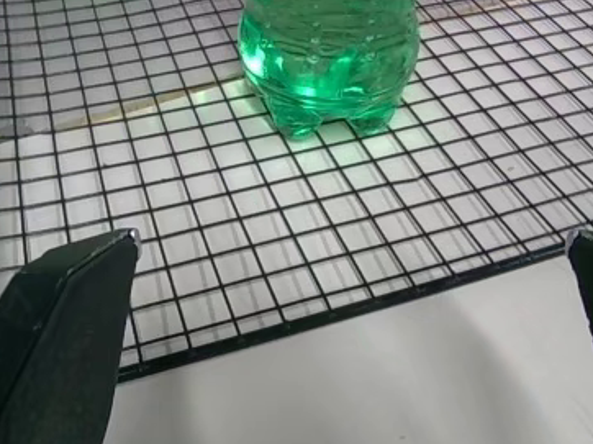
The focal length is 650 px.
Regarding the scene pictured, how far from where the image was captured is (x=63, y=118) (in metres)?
0.24

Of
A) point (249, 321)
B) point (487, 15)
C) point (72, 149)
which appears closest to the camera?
point (249, 321)

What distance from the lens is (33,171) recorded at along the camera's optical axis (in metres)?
0.22

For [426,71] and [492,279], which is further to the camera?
[426,71]

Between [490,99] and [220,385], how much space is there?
0.15m

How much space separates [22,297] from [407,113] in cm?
19.1

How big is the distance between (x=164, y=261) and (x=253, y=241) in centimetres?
2.7

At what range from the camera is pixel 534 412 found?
0.529 ft

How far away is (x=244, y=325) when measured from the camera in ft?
0.58

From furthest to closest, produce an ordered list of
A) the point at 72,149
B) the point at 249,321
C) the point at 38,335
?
the point at 72,149
the point at 249,321
the point at 38,335

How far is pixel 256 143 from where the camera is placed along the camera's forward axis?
0.23m

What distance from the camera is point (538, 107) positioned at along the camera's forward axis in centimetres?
24.6

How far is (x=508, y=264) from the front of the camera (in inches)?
7.53

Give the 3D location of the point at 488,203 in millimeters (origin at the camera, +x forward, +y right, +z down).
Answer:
(210, 62, -6)

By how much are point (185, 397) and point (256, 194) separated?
7.4cm

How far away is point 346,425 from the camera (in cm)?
15.9

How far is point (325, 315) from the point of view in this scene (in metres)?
0.18

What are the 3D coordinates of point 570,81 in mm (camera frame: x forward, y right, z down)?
(258, 110, -57)

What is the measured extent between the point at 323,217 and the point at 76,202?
80 millimetres

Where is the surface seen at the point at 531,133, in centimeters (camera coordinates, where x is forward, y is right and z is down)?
(23.5, 8.6, -3.2)

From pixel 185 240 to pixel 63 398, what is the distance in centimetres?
12.8

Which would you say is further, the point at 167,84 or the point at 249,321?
the point at 167,84

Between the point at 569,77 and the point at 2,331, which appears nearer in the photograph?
the point at 2,331
